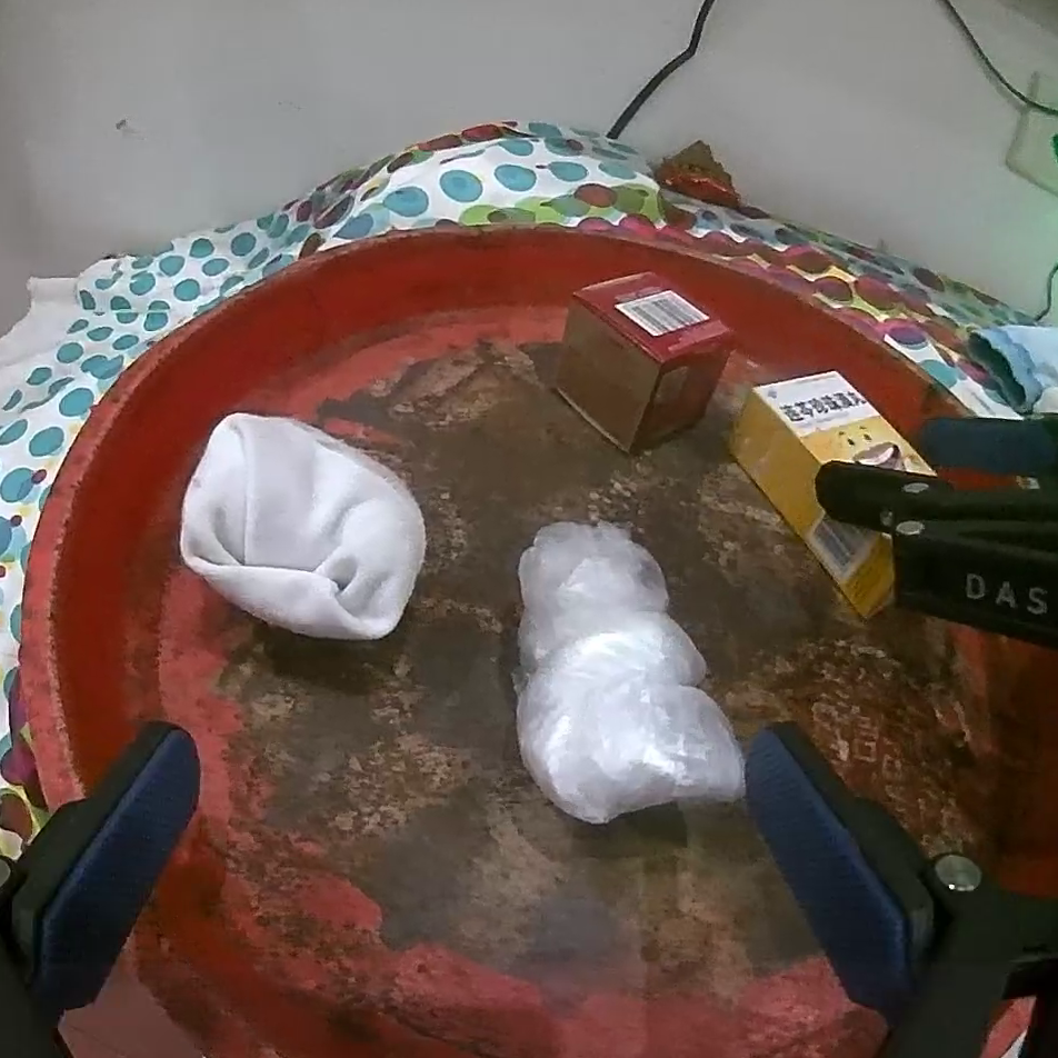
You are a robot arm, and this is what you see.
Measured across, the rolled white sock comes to 5.7 centimetres.
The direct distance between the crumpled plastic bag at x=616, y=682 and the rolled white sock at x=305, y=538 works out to 7.5 centimetres.
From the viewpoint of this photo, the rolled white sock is 15.2 centimetres away.
